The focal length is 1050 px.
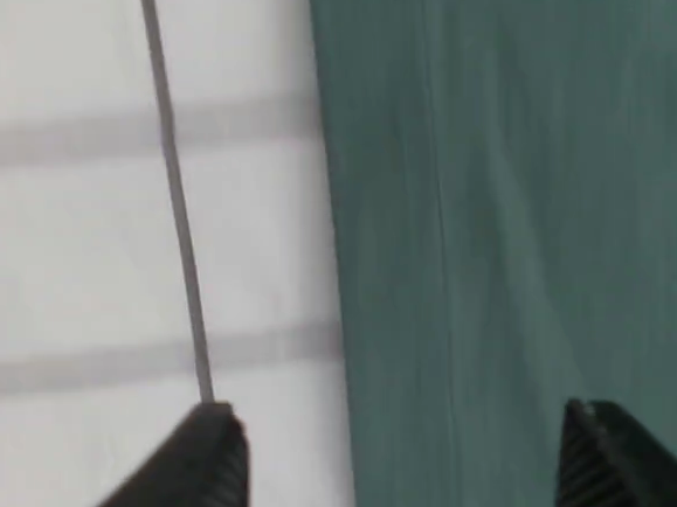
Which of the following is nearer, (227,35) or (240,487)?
(240,487)

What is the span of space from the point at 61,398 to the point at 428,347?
73 millimetres

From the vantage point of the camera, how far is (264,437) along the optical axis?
8.54 inches

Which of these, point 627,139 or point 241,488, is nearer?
point 241,488

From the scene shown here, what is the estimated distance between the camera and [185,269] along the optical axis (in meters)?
0.21

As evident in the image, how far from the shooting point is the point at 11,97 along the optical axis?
0.639 feet

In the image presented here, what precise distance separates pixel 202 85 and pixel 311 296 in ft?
0.15

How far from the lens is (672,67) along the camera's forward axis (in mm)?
197

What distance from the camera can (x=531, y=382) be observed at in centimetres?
21.5

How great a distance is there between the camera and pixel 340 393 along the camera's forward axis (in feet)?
0.70

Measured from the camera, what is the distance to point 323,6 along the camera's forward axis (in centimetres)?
19.1

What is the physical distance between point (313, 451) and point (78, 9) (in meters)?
0.10

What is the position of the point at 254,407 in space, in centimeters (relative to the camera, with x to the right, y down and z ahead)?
(-1.7, 3.1, 21.5)

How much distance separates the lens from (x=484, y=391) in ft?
0.71

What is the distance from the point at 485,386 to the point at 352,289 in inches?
1.36

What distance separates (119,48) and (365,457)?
9.5 centimetres

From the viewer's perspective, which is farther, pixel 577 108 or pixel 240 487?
pixel 577 108

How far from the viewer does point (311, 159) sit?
0.20 meters

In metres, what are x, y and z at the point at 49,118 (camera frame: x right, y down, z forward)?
(-0.053, -0.025, 0.196)

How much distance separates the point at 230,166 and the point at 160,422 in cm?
5.5

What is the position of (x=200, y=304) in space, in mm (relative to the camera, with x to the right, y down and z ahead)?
(-27, 10, 208)
